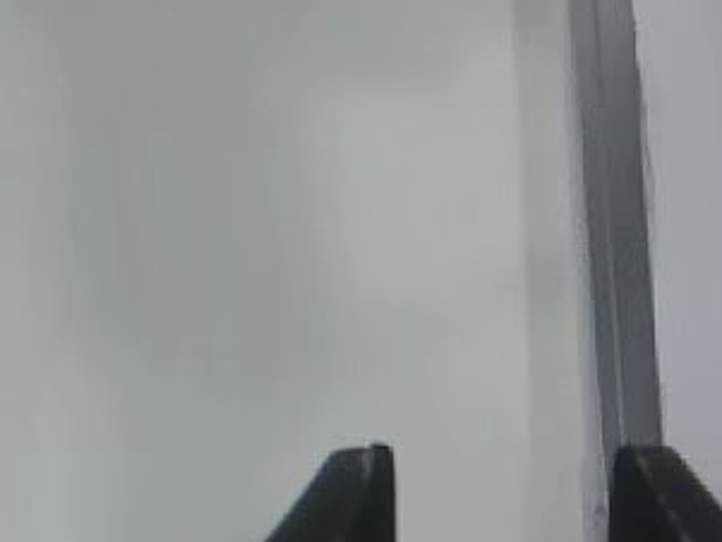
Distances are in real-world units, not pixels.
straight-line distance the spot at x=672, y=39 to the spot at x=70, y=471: 22.0 cm
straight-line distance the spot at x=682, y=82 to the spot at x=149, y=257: 17.0 cm
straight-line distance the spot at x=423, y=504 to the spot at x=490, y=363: 4.5 cm
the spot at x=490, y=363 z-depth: 34.5 cm
